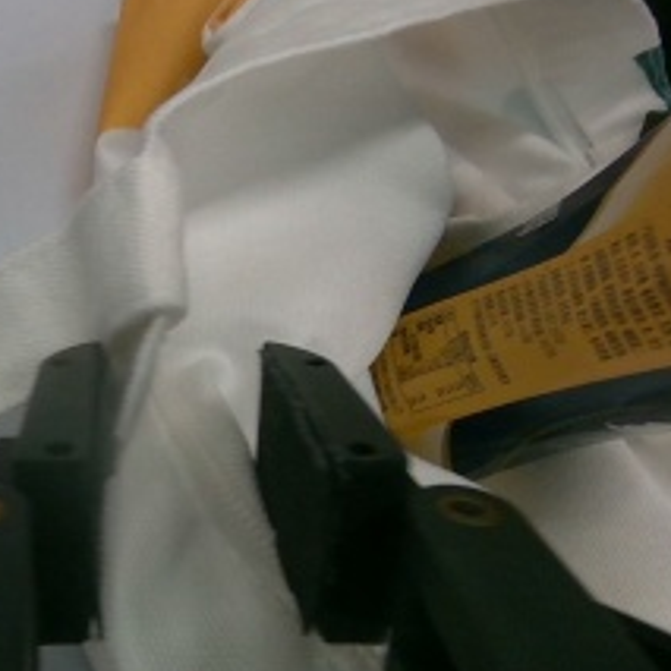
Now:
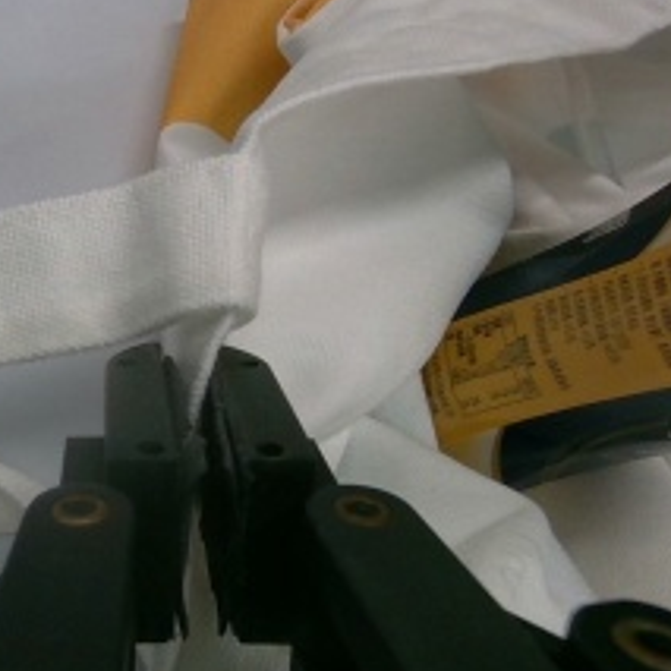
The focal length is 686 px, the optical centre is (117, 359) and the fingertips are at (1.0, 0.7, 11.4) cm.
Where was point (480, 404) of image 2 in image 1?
[426, 401]
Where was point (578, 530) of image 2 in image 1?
[536, 516]
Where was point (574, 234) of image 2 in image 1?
[511, 225]
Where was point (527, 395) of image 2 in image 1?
[471, 390]
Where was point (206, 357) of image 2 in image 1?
[139, 360]
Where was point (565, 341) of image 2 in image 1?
[504, 336]
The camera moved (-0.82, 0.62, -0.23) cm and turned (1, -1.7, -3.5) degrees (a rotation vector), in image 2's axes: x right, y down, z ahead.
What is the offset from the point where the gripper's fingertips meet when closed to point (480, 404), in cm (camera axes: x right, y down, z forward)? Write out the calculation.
Same point in image 1: (426, 401)
Lens distortion: small
With the camera's turn undone = (426, 401) rotated by (-1, 1.7, 3.5) degrees = (448, 433)
Parallax in x = 448 − 480 = -32 px
Pixels from centre = 448 − 117 = 331 px
Depth = (focal length × move right − pixels from centre × move ahead) ÷ parallax = (686 × (-0.82) − 331 × (-0.23)) ÷ (-32) = (-562.52 − (-76.13)) ÷ (-32) = -486.39 ÷ (-32) = 15.2 cm
Right of the camera = (x − centre x) × depth ÷ focal length = (480 − 117) × 15.2 ÷ 686 = 8.0 cm
Down from the camera = (y − centre y) × depth ÷ focal length = (404 − 359) × 15.2 ÷ 686 = 1.0 cm
From the fingertips = (right, down, depth) − fingertips = (8.0, 1.0, 15.2) − (1.0, 0.7, 11.4) = (7.0, 0.3, 3.8) cm
Is that point where the fingertips would close? no
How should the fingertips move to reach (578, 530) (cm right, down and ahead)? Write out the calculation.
Same point in image 1: (536, 516)
Lens distortion: small
With the camera's turn undone = (536, 516) rotated by (-1, 1.7, 3.5) degrees = (555, 558)
Parallax in y = 558 − 530 = 28 px
Pixels from centre = 558 − 359 = 199 px
Depth = (focal length × move down − pixels from centre × move ahead) ÷ parallax = (686 × 0.62 − 199 × (-0.23)) ÷ 28 = (425.32 − (-45.77)) ÷ 28 = 471.09 ÷ 28 = 16.8 cm
Right of the camera = (x − centre x) × depth ÷ focal length = (578 − 117) × 16.8 ÷ 686 = 11.3 cm
Down from the camera = (y − centre y) × depth ÷ focal length = (530 − 359) × 16.8 ÷ 686 = 4.2 cm
From the fingertips = (right, down, depth) − fingertips = (11.3, 4.2, 16.8) − (1.0, 0.7, 11.4) = (10.3, 3.5, 5.4) cm
Is that point where the fingertips would close? no
